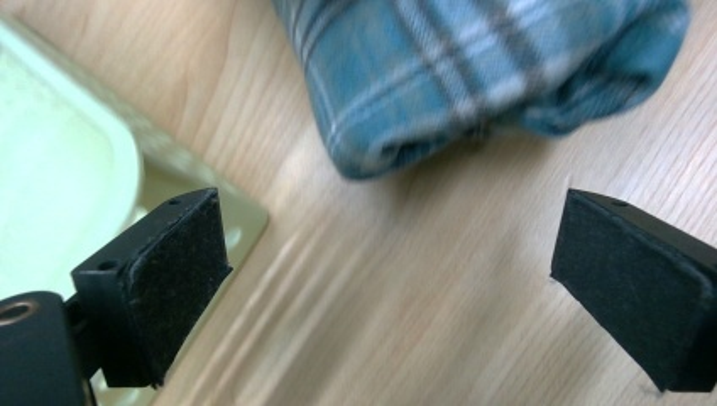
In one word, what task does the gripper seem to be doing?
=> Grasping
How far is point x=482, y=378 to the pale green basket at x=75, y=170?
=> about 232 mm
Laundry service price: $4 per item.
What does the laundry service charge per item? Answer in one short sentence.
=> It charges $4 per item.
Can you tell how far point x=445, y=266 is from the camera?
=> about 141 mm
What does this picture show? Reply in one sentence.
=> Two black gripper jaws are open above a wood-grain surface, with a folded blue plaid cloth at the top and a pale green plastic container at the left.
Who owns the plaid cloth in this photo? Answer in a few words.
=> Can't tell from the photo.
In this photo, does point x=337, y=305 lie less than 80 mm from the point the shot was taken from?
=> no
